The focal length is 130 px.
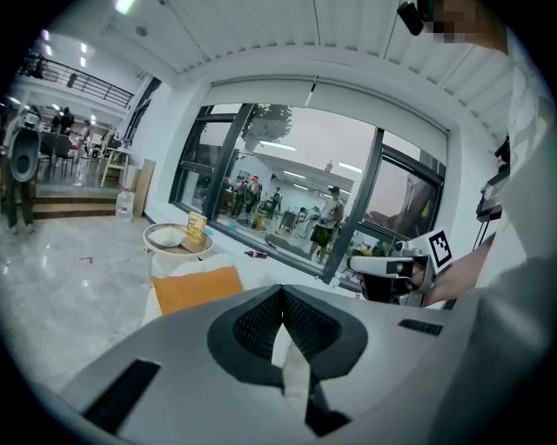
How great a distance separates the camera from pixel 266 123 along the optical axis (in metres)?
1.415

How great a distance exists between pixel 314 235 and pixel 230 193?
118.8 cm

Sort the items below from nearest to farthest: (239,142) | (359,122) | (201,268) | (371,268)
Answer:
(371,268) → (201,268) → (359,122) → (239,142)

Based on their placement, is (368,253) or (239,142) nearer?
(368,253)

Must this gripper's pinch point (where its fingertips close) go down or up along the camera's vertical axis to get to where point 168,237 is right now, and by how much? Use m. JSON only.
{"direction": "down", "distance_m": 0.059}

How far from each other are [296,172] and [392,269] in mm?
1368

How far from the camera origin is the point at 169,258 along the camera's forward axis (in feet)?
2.387

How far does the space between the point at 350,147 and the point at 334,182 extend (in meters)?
0.431

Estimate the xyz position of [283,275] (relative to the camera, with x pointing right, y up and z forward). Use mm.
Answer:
(34, -492, 1140)

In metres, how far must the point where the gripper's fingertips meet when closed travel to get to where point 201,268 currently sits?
0.924

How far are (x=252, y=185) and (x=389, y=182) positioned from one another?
1504 millimetres

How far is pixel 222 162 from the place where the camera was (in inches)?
59.24

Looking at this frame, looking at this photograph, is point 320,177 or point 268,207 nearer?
point 320,177

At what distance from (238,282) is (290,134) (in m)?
1.565

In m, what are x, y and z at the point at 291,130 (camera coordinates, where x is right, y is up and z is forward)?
(0.134, 1.057, 1.339)

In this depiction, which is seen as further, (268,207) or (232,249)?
(268,207)

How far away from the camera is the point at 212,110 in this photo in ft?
5.122

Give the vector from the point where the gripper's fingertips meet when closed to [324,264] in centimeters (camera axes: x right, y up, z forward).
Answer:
(48.7, -42.3, 126.6)

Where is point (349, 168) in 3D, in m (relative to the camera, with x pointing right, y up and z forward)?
(0.719, 0.554, 1.205)

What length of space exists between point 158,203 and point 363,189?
2.756 m

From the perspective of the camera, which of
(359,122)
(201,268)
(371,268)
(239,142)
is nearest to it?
(371,268)

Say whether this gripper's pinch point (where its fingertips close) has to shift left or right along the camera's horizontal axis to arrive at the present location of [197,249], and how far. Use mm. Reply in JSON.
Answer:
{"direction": "left", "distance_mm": 656}

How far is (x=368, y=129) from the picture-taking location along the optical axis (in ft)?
3.549

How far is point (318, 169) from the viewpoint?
130.5cm

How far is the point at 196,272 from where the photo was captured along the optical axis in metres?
0.757

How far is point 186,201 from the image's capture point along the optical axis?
1908 millimetres

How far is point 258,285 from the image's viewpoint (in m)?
0.876
